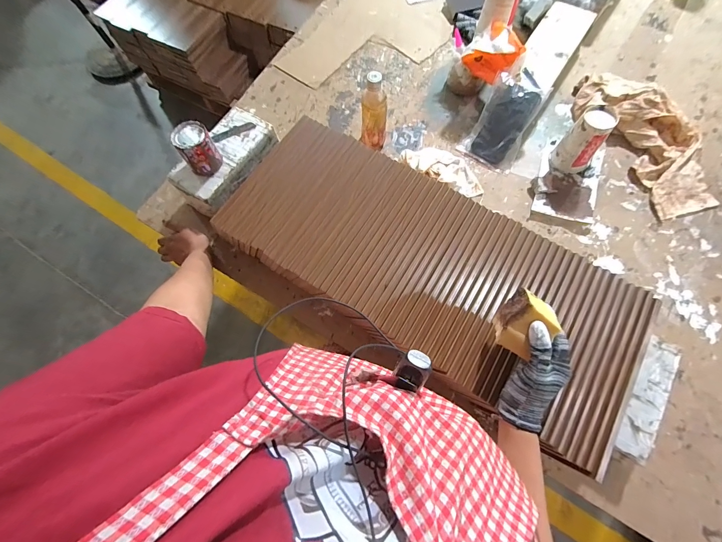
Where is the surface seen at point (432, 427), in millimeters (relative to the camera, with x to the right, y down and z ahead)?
(54, 120, 238)

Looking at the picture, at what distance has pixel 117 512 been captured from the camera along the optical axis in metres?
0.148

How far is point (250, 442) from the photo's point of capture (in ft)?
0.626

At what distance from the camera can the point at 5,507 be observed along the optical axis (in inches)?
5.23

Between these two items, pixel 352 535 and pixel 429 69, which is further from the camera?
pixel 429 69

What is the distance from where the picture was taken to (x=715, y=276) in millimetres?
623

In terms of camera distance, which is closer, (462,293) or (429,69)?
(462,293)

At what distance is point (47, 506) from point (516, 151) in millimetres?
861

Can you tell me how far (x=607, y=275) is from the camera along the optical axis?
52.1 cm

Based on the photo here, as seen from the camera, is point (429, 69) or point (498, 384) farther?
point (429, 69)

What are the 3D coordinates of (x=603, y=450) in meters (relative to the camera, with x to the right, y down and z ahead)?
(0.339, 0.251, 0.435)

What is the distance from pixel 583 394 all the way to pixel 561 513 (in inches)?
46.40

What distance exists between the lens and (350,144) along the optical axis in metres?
0.633

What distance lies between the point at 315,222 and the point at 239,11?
177.7cm

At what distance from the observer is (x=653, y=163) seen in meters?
0.700

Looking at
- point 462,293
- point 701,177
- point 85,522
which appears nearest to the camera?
point 85,522

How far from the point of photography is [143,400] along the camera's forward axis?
8.09 inches

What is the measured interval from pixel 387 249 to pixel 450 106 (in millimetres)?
500

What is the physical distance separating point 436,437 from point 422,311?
0.941ft

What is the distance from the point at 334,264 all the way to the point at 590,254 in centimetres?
53.9

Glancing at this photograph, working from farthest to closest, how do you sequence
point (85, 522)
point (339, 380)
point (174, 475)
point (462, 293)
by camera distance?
point (462, 293) → point (339, 380) → point (174, 475) → point (85, 522)

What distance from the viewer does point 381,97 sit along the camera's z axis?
646mm

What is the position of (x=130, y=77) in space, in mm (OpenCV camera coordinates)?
(-1581, -1322, 2137)
